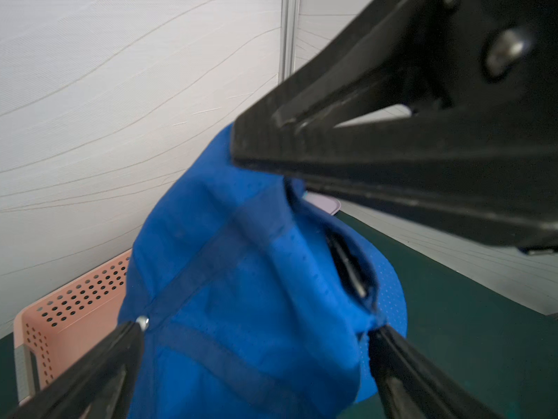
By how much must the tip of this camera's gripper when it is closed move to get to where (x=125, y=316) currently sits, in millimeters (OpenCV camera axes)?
(-65, 1, 12)

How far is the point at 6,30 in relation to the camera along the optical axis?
0.838 feet

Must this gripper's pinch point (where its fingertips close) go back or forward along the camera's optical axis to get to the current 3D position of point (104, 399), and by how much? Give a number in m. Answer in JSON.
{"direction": "back", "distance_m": 0.025}

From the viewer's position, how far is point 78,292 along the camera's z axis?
387 millimetres

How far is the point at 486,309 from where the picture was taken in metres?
0.504

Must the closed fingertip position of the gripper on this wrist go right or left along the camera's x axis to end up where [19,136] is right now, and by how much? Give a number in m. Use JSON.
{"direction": "left", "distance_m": 0.373}

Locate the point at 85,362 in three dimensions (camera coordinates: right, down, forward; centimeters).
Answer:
(-5.6, 4.1, 6.3)

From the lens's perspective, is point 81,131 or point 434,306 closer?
point 81,131

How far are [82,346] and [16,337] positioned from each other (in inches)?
3.67

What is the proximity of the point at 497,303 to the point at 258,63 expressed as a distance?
28.03 inches

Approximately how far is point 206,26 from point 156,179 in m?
0.317

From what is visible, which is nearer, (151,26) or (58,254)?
(151,26)

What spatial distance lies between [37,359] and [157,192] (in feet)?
1.082

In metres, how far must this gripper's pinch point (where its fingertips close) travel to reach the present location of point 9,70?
0.450

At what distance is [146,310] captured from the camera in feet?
0.328

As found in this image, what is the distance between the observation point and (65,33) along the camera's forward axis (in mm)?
299

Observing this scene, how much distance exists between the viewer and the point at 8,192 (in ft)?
1.037

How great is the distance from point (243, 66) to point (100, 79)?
12.54 inches

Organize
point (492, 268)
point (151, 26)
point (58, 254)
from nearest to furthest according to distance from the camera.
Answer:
point (151, 26) → point (58, 254) → point (492, 268)

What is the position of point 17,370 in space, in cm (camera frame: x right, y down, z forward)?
(-34.7, 20.1, 27.9)

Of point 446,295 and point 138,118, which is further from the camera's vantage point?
point 446,295

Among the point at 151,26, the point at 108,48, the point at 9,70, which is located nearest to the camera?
the point at 9,70

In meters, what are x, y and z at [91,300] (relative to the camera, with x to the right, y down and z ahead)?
(-0.355, 0.161, 0.412)

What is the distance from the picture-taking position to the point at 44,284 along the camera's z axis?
407 mm

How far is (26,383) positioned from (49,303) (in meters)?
0.123

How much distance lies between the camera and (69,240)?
413 mm

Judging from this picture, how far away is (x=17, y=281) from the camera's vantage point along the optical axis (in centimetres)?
36.9
